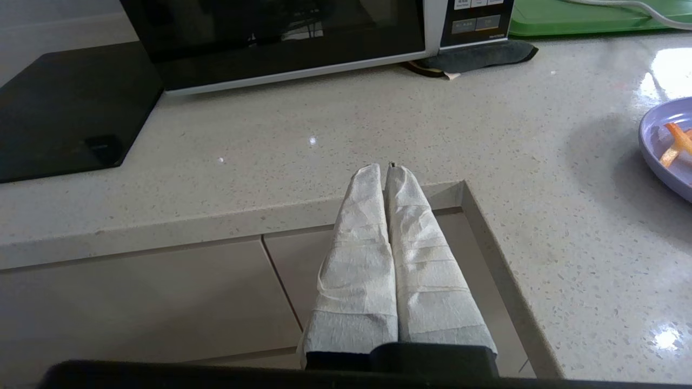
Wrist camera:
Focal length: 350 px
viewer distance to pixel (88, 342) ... 44.9 centimeters
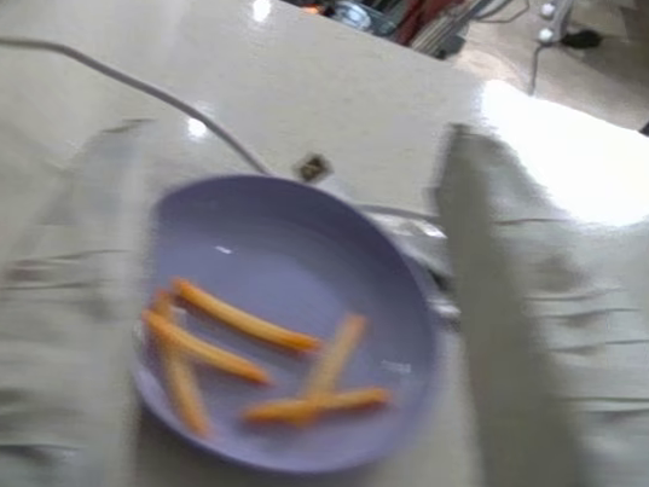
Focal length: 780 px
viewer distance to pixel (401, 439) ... 41.6 centimeters
